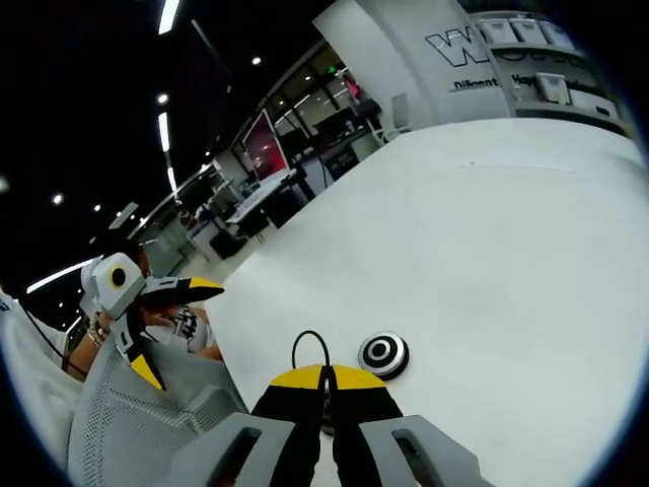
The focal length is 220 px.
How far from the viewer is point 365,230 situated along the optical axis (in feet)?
1.208

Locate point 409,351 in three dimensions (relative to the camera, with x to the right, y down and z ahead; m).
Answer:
(0.069, 0.078, 0.160)

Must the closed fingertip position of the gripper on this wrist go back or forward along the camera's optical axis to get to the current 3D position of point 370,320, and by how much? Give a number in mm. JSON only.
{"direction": "forward", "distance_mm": 95}

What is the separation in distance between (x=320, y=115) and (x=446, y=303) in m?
3.958

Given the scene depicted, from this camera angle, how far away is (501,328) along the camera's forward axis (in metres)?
0.131

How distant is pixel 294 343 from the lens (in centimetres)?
24.4

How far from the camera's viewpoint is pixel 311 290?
12.28 inches

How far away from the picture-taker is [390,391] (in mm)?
149

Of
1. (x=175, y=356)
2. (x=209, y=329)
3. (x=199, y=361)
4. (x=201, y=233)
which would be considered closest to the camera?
(x=175, y=356)

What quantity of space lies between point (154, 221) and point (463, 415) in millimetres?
5857

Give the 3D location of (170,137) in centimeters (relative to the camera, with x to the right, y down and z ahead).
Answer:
(-272.3, -211.6, 254.5)

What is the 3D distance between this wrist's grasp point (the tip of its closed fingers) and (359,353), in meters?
0.058

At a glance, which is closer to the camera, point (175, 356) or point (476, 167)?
point (175, 356)

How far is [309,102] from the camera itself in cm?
309.4

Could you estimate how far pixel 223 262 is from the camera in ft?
11.001

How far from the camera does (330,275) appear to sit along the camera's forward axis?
0.319 m

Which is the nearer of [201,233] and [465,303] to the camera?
[465,303]

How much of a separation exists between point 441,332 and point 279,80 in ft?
14.574

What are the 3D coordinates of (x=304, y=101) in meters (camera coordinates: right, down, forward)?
(-0.406, -2.843, 3.119)

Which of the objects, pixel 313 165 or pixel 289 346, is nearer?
pixel 289 346

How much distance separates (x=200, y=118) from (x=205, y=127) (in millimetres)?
472

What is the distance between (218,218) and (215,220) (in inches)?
3.07

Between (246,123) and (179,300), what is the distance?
5.226 m

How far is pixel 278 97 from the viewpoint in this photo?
326.4cm

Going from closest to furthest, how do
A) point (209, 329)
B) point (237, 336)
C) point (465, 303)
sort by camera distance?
point (465, 303) → point (237, 336) → point (209, 329)

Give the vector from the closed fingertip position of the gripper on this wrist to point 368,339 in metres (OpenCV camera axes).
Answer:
(0.033, 0.011, 0.056)

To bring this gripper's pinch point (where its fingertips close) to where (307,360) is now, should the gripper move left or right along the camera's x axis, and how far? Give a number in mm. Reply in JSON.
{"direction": "left", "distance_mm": 25}
